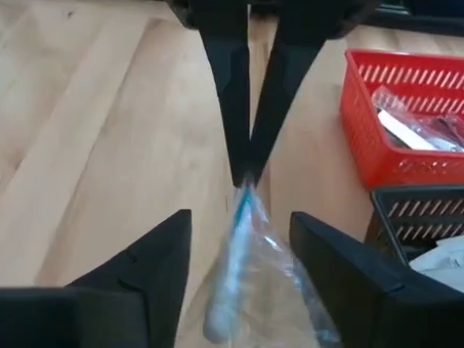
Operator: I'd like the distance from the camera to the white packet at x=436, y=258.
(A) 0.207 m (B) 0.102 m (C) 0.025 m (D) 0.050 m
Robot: A
